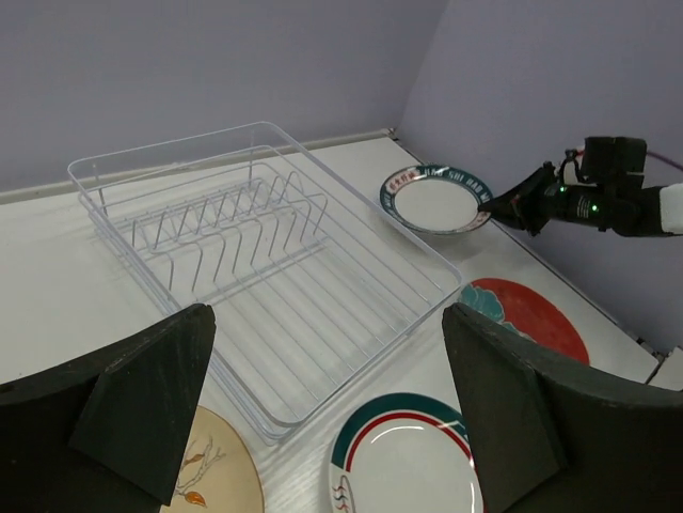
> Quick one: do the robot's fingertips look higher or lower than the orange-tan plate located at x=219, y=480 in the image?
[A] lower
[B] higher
[B]
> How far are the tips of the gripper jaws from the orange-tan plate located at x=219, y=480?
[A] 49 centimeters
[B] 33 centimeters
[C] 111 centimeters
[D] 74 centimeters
[B]
